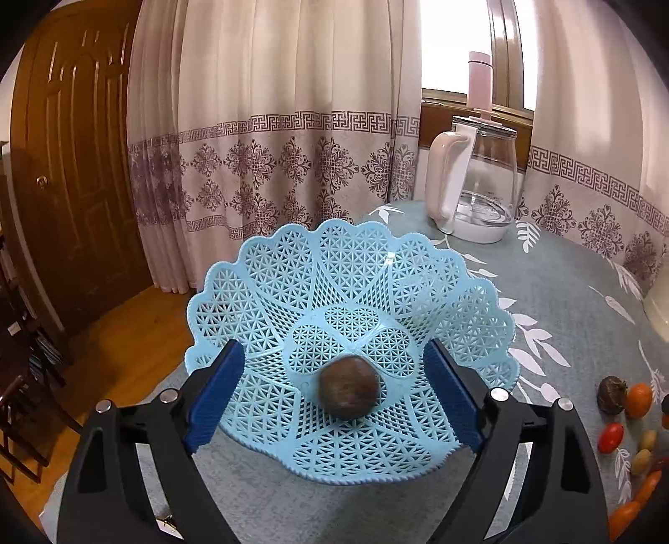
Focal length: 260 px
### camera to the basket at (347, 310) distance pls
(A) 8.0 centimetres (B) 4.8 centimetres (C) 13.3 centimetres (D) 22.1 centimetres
(D) 22.1 centimetres

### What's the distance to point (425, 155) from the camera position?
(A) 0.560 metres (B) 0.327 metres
(A) 0.560 metres

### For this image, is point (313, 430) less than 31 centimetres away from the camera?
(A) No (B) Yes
(B) Yes

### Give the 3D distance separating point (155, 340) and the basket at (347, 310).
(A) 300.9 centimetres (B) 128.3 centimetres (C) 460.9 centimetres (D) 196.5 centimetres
(B) 128.3 centimetres

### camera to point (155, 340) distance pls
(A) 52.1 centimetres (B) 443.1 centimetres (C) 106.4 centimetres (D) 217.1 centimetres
(C) 106.4 centimetres

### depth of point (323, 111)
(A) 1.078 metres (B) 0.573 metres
(B) 0.573 metres

